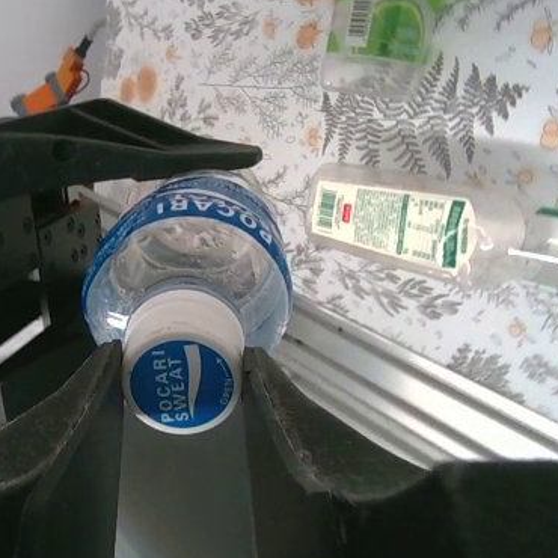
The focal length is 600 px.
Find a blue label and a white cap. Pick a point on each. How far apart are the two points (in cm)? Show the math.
Blue label: at (181, 382), depth ≈ 13.6 cm
White cap: at (184, 334), depth ≈ 13.2 cm
Gap across the image ≈ 1.1 cm
Depth gap = 13.6 - 13.2 = 0.4 cm
Straight-line distance = √(gap across the image² + depth gap²) = √(1.1² + 0.4²) = 1.2 cm
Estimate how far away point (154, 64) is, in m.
0.65
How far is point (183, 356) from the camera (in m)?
0.13
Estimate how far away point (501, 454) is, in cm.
39.5
